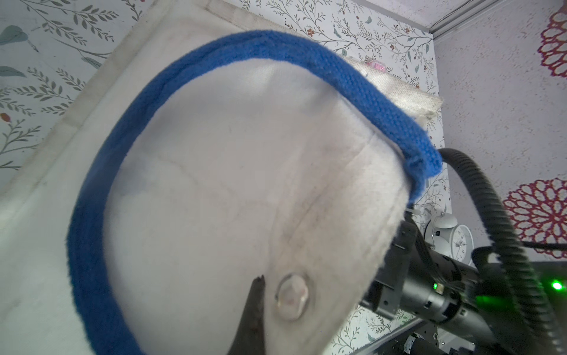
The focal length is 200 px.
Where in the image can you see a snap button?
(291, 296)

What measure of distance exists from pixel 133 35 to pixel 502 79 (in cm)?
84.0

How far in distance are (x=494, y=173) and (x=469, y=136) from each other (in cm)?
11.5

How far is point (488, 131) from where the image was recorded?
1.802 ft

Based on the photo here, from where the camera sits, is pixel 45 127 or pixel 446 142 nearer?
pixel 45 127

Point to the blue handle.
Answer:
(306, 58)

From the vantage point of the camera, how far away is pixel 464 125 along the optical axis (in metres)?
0.593

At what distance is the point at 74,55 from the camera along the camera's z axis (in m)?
0.241

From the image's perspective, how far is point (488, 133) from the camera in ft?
1.803

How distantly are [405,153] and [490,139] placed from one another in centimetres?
74.7

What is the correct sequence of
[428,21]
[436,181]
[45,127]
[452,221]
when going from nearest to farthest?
[45,127]
[452,221]
[436,181]
[428,21]

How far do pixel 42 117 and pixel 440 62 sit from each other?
879 mm

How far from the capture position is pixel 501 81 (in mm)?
523

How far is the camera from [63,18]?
23.8 centimetres

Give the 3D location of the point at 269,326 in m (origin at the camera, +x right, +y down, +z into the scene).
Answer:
(0.000, 0.044, 0.062)

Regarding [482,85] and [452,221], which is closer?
[452,221]

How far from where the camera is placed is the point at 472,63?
569 millimetres

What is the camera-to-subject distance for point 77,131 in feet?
0.782

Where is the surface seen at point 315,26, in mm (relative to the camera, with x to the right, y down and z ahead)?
(91, -281, 397)
